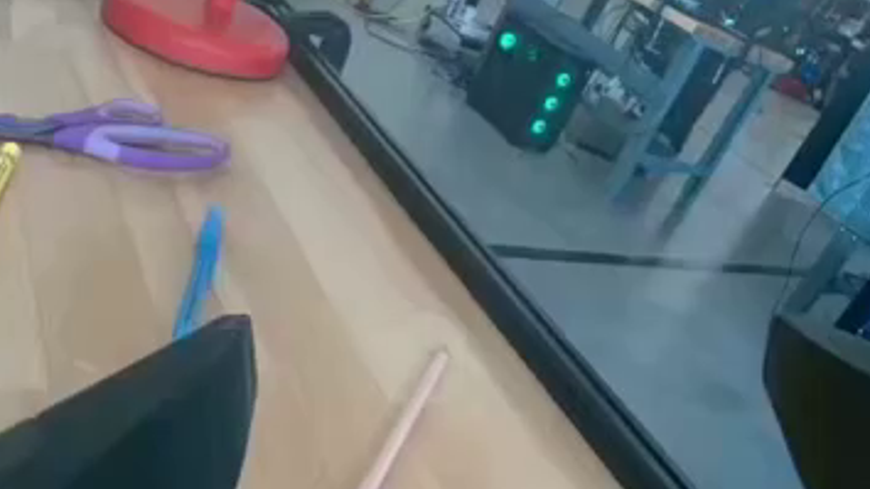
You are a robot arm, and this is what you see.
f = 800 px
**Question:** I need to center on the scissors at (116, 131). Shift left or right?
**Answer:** left

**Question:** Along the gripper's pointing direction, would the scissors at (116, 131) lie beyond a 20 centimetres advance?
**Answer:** Yes

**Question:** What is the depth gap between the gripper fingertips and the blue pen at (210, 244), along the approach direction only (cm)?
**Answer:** 28.1

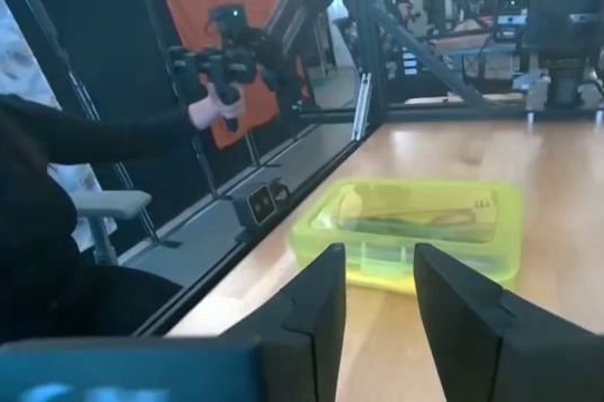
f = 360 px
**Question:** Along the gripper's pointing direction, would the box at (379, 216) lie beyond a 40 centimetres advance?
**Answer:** No

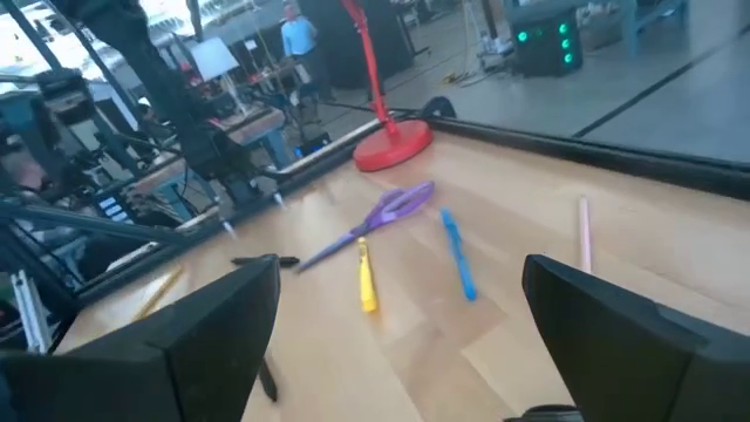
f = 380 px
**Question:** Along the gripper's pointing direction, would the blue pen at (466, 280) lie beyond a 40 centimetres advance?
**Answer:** No

